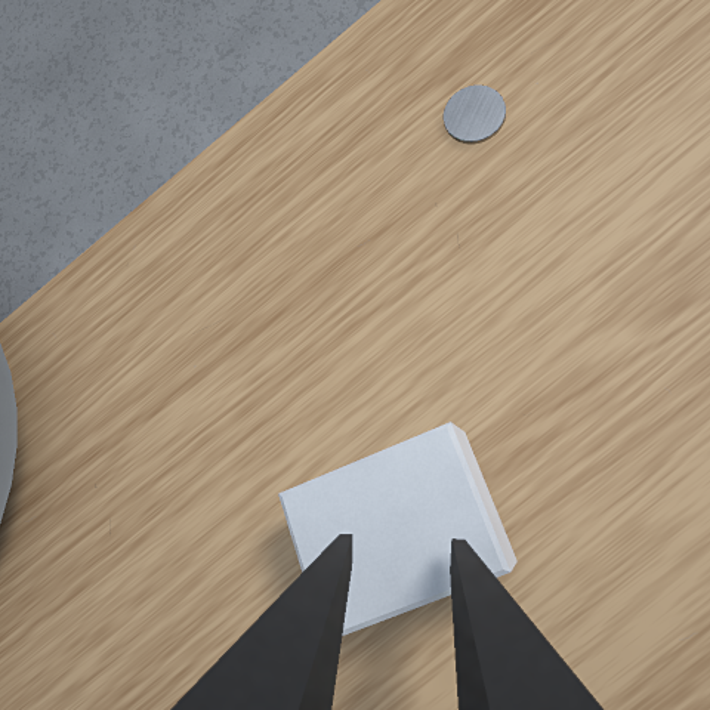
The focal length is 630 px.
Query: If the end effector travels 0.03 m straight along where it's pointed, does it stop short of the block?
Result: no
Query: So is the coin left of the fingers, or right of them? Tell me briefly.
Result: Right, as far as I can tell.
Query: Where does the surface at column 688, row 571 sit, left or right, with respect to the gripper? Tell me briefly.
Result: Hmm, right.
